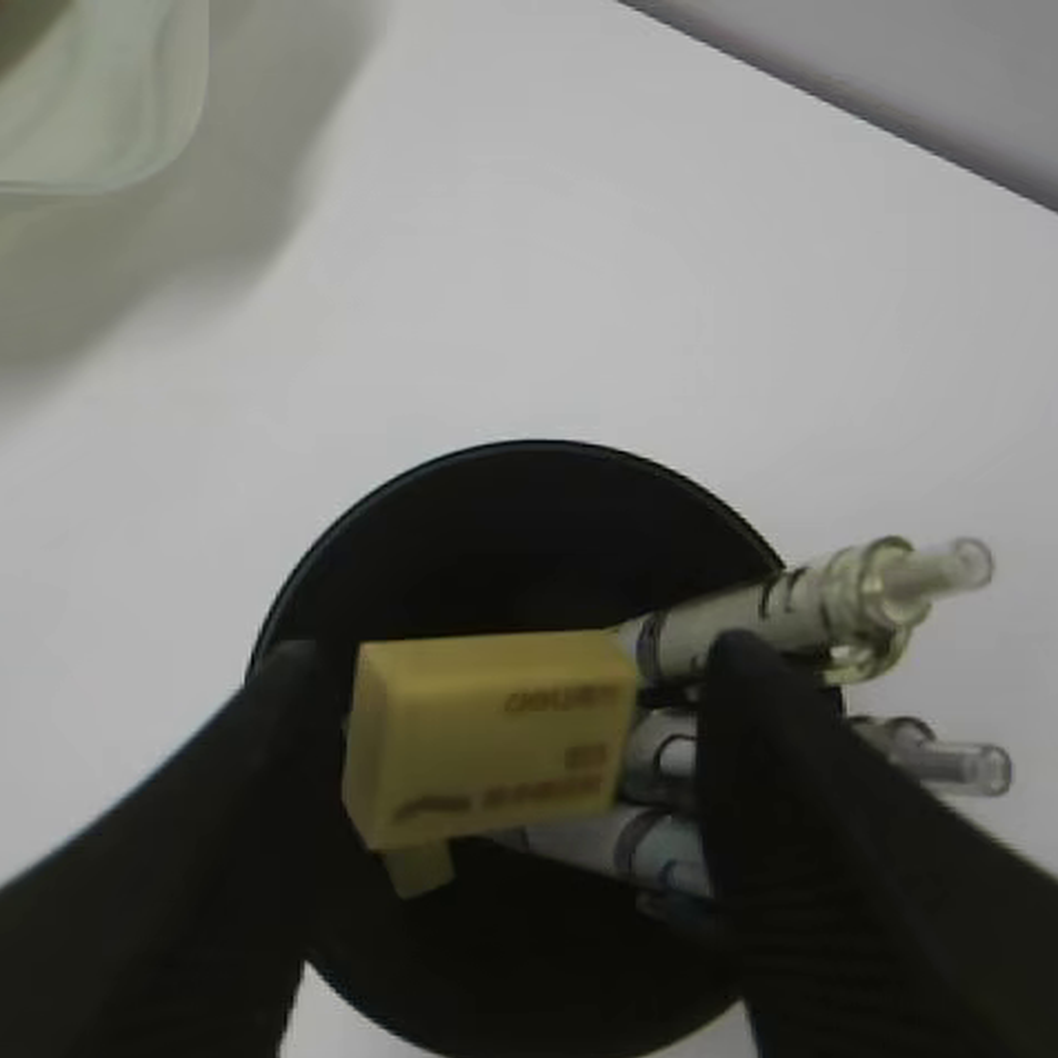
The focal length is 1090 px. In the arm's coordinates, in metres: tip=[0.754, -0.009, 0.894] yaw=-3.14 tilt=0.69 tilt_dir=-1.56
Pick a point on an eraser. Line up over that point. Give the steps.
Eraser: pixel (476, 734)
Where the gripper would land: (522, 728)
Gap right in the image ~ -0.005 m
Gap up in the image ~ -0.001 m
Image right, in the arm's axes = (cos(yaw), sin(yaw)) = (cos(-3.14), sin(-3.14)) = (-1.000, -0.002)
Image up, in the arm's axes = (-sin(yaw), cos(yaw)) = (0.002, -1.000)
Move = gap right * image right + gap up * image up = -0.005 * (-1.000, -0.002) + (-0.001) * (0.002, -1.000) = (0.005, 0.001) m
Target = tip + move = (0.754, -0.009) + (0.005, 0.001) = (0.759, -0.008) m
Distance to move = sqrt(0.005**2 + 0.001**2) = 0.005 m
Lined up to begin with (within 0.02 m)? 0.005 < 0.02, so yes
